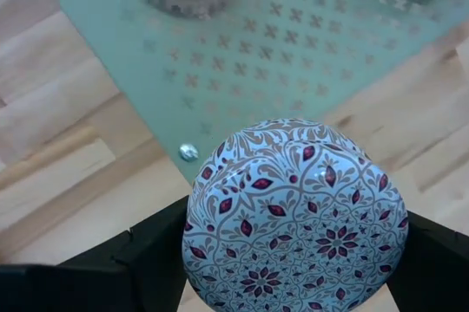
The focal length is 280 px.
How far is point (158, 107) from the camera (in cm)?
14.0
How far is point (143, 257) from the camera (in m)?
0.06
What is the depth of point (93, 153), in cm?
26.4
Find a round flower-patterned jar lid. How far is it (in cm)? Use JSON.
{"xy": [295, 233], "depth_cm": 7.1}
